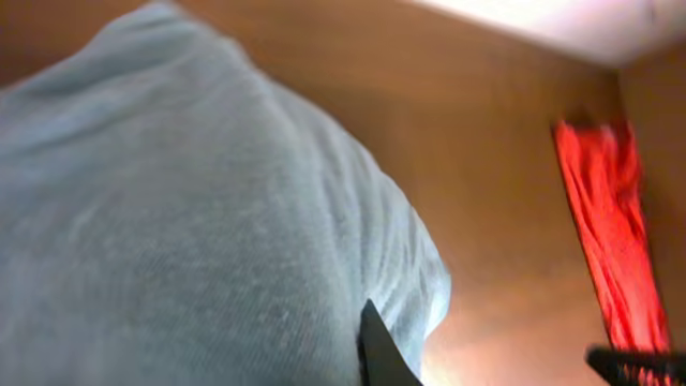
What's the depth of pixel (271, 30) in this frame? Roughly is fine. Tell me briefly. About 37 centimeters.
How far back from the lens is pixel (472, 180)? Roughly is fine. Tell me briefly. Around 49 centimeters.
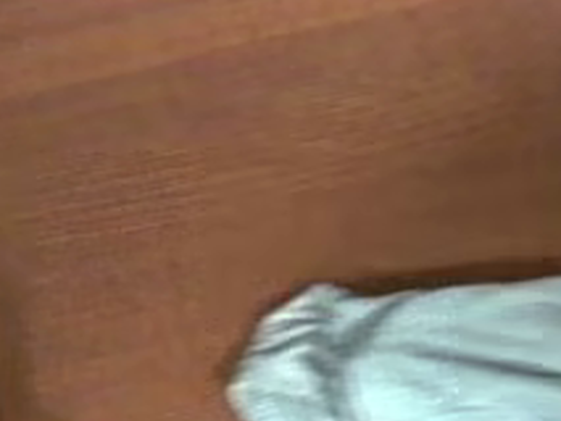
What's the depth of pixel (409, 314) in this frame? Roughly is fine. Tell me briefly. About 50 centimeters.
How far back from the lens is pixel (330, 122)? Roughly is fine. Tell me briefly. Around 54 centimeters.
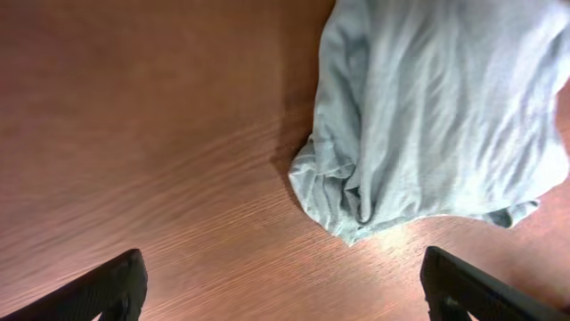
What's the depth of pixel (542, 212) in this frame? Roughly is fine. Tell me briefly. About 30 centimeters.
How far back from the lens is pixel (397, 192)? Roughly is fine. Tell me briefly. Around 21 centimeters.
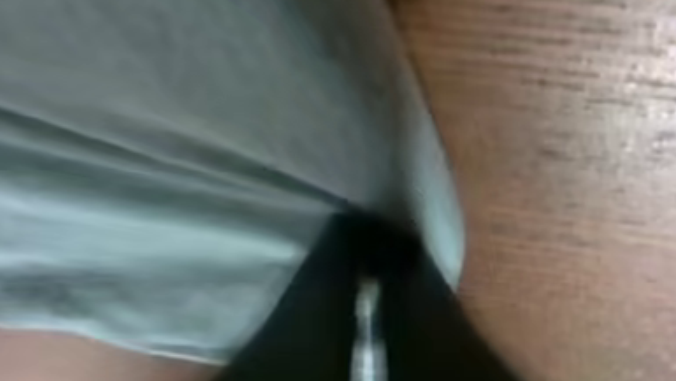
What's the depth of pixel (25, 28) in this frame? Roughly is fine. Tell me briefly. About 9 centimeters.
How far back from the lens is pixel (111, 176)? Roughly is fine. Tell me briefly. Around 11 centimeters.
